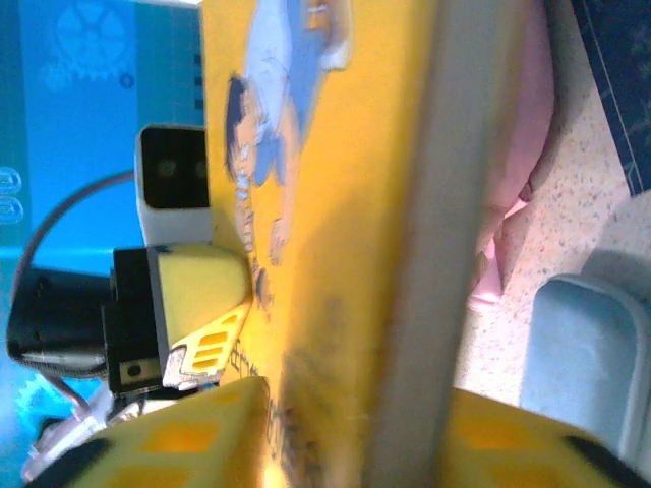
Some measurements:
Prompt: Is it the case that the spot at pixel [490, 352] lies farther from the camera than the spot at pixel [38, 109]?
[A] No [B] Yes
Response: [A]

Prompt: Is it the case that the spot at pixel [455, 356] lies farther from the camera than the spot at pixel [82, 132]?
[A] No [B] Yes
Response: [A]

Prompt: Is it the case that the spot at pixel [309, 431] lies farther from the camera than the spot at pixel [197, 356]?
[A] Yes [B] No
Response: [B]

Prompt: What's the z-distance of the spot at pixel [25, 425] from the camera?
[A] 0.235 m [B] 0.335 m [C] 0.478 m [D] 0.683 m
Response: [D]

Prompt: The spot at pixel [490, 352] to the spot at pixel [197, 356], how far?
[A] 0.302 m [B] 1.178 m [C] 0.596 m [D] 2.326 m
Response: [A]

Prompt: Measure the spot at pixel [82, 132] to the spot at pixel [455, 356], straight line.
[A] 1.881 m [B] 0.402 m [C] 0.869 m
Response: [C]

